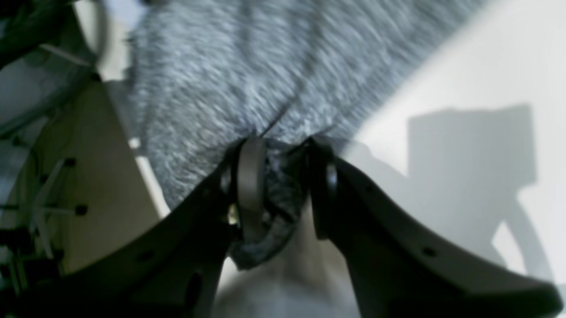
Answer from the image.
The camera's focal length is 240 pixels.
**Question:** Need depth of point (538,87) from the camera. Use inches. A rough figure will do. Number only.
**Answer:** 3

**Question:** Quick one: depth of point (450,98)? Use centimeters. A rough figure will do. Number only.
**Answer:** 10

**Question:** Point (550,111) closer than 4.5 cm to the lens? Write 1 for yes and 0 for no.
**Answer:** 0

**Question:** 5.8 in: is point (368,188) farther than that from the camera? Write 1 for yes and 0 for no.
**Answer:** 0

